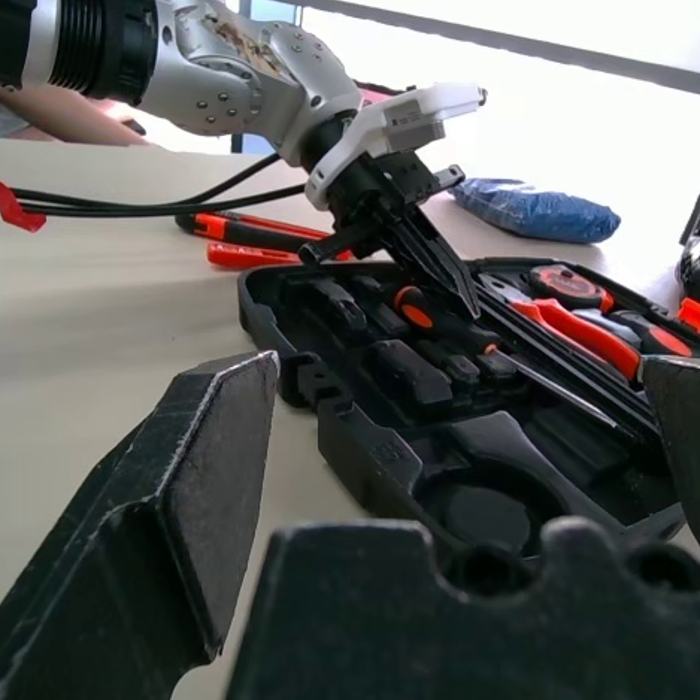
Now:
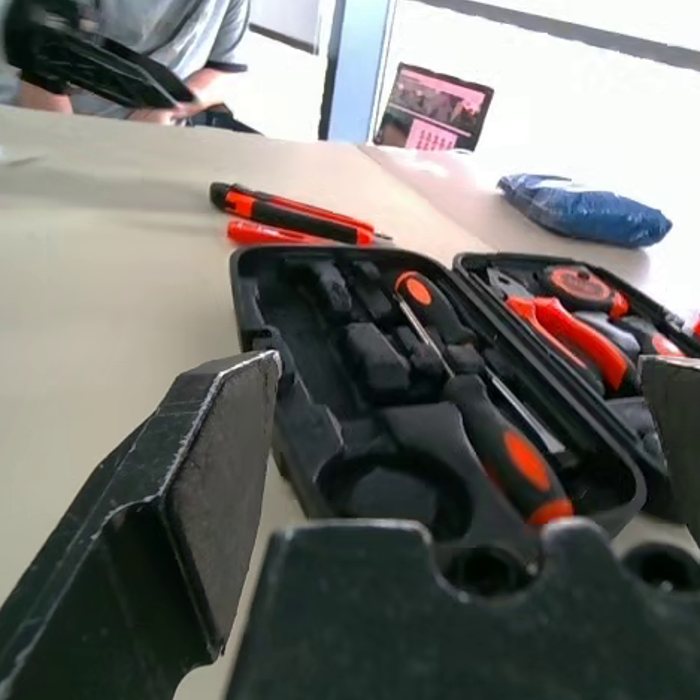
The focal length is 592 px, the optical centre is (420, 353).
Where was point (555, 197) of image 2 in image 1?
[514, 200]
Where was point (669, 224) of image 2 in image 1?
[618, 219]
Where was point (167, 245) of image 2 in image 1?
[146, 273]
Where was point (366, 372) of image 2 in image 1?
[411, 388]
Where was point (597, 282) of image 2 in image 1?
[581, 280]
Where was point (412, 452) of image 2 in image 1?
[487, 466]
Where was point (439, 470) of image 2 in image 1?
[518, 481]
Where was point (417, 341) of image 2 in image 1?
[445, 352]
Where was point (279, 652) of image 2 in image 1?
on the gripper
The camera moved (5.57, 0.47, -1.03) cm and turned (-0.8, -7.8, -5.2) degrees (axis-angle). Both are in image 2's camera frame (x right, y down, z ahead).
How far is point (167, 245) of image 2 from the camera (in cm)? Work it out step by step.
Same point in image 1: (146, 273)
Lens distortion: small
Without the rotation = (146, 273) rotated by (0.8, 7.8, 5.2) degrees = (246, 249)
Disparity in x = 246 - 167 = 79 px
Pixels from centre = 246 - 420 = -174 px
Depth = (focal length * move right - pixels from centre * move ahead) / disparity = (592 * 5.57 - (-174) * (-1.03)) / 79 = (3297.44 - 179.22) / 79 = 3118.22 / 79 = 39.5 cm
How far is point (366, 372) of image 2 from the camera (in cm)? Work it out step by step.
Same point in image 1: (411, 388)
Lens distortion: small
Without the rotation = (411, 388) rotated by (0.8, 7.8, 5.2) degrees = (489, 383)
Disparity in x = 489 - 366 = 123 px
Pixels from centre = 489 - 420 = 69 px
Depth = (focal length * move right - pixels from centre * move ahead) / disparity = (592 * 5.57 - 69 * (-1.03)) / 123 = (3297.44 - (-71.07)) / 123 = 3368.51 / 123 = 27.4 cm
